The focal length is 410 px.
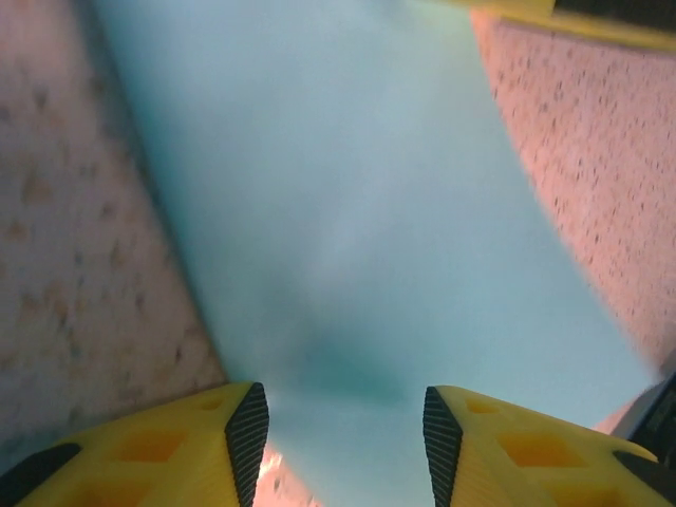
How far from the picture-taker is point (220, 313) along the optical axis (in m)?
0.08

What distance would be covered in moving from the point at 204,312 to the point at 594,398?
0.789 ft

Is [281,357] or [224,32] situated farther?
[281,357]

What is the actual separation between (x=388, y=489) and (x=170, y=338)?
94 millimetres

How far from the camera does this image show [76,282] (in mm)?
68

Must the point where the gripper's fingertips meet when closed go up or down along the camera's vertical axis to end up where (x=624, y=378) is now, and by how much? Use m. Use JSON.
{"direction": "down", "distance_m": 0.046}

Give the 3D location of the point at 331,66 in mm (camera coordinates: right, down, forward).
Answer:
(-1, -40, 87)

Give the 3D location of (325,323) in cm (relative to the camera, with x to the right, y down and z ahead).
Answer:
(-0.3, 1.7, 10.2)

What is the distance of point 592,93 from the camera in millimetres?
156

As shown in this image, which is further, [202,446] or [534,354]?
[534,354]

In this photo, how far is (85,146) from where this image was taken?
0.211ft

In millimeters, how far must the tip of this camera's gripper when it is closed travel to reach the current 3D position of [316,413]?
17

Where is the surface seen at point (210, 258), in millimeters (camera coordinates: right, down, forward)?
(-25, 1, 80)

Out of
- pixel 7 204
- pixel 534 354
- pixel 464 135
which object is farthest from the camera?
pixel 534 354

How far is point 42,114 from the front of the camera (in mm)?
60

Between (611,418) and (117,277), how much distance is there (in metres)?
0.30

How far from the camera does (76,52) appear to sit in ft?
0.20

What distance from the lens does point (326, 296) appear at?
0.327ft

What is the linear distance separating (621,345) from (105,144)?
28.1 cm

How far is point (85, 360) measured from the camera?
0.232ft

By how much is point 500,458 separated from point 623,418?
0.29m

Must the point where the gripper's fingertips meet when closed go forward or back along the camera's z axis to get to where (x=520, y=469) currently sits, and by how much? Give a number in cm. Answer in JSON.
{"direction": "back", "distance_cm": 3.6}

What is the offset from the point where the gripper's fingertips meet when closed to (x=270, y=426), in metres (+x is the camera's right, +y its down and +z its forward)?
(-0.017, 0.007, 0.005)

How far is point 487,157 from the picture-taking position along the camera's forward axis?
12.6 centimetres

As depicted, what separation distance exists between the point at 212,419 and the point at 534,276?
134 millimetres

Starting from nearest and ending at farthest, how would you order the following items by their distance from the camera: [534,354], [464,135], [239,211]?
1. [239,211]
2. [464,135]
3. [534,354]

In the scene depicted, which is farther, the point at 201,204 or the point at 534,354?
the point at 534,354
